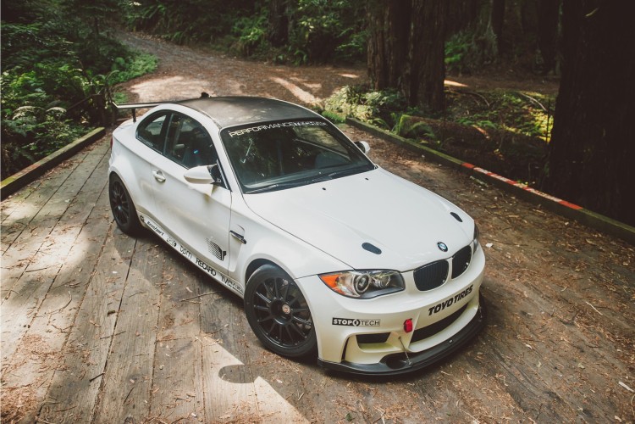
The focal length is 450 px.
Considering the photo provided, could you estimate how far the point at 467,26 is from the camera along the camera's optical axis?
1806 cm

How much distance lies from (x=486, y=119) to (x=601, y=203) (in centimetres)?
650

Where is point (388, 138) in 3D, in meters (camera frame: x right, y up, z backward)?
(1.54, 1.60, -9.73)

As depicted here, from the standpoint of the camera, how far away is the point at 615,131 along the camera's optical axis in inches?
231

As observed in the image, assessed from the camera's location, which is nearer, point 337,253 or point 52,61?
point 337,253

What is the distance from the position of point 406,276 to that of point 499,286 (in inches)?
75.7

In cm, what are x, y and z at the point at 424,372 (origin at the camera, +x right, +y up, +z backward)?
(80, -121, -336)

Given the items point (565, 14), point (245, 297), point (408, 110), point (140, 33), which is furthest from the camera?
point (140, 33)

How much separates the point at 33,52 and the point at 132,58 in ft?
14.5

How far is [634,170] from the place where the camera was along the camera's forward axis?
231 inches

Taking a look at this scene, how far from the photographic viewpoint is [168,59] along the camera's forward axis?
61.8 ft

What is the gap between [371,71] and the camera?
42.1 feet

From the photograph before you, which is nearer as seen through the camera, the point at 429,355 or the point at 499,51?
the point at 429,355

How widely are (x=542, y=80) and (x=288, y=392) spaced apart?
53.2 feet

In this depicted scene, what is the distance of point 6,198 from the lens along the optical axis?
669 centimetres

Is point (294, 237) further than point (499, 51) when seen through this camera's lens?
No

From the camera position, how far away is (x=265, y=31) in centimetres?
2130

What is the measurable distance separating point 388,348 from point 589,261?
10.2ft

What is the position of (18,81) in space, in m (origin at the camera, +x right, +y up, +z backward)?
(-7.08, 3.07, -10.56)

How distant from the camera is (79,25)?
17.1 m

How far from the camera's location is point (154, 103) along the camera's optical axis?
20.4 ft

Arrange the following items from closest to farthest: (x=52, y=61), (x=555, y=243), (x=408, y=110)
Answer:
(x=555, y=243), (x=408, y=110), (x=52, y=61)

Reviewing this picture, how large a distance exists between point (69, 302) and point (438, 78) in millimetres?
10019
